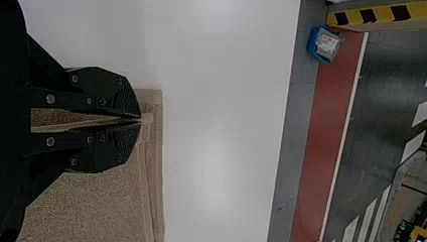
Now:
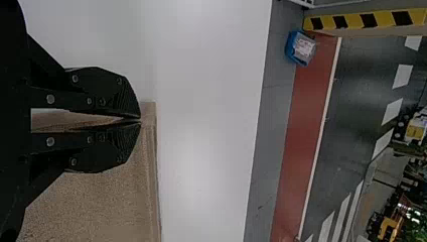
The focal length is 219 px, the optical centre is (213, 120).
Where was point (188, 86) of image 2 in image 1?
[216, 74]
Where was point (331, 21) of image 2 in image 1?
[358, 16]
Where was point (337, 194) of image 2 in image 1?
[362, 198]
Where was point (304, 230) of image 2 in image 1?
[326, 235]
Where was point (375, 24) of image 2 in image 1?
[407, 17]
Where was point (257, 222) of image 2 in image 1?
[276, 224]
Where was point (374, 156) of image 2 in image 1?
[403, 160]
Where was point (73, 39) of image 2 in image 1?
[102, 22]
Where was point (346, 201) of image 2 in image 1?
[372, 206]
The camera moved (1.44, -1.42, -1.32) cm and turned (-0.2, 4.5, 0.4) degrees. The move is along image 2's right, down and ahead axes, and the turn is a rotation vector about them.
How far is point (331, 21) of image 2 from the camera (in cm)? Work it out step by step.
Same point in image 1: (358, 16)
Lens distortion: small
With the camera's turn undone = (358, 16) rotated by (0.2, -4.5, -0.4) degrees = (334, 19)
Parallax in x = 334 - 331 = 3 px, too small to triangulate
Depth by eye ≈ 174.6 cm
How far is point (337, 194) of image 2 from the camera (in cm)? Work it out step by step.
Same point in image 1: (362, 198)
Lens distortion: small
With the camera's turn undone = (362, 198) rotated by (0.2, -4.5, -0.4) degrees = (338, 192)
Parallax in y = 192 - 194 = -2 px, too small to triangulate
Depth by eye ≈ 422.0 cm
